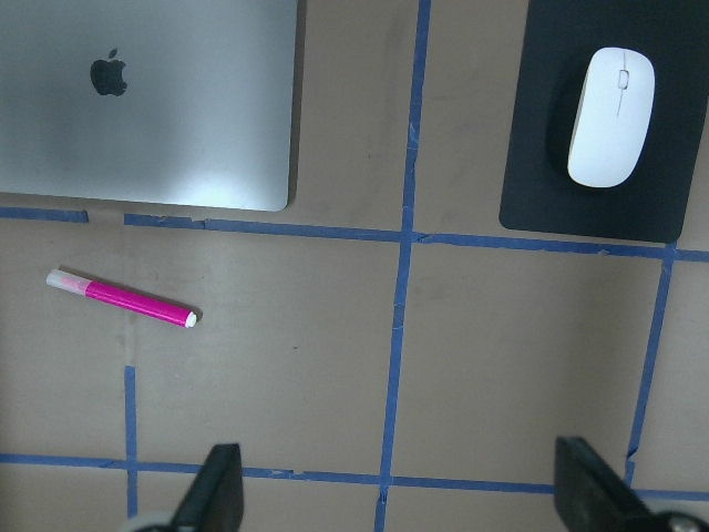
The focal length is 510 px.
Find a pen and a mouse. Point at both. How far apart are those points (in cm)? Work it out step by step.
Pen: pixel (123, 297), depth ≈ 45.6 cm
Mouse: pixel (612, 116), depth ≈ 41.6 cm
Gap across the image ≈ 44.2 cm
Depth gap = 45.6 - 41.6 = 4.0 cm
Straight-line distance = √(gap across the image² + depth gap²) = √(44.2² + 4.0²) = 44.4 cm
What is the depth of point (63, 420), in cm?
48.8
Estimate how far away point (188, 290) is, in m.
0.465
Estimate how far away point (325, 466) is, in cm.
49.9
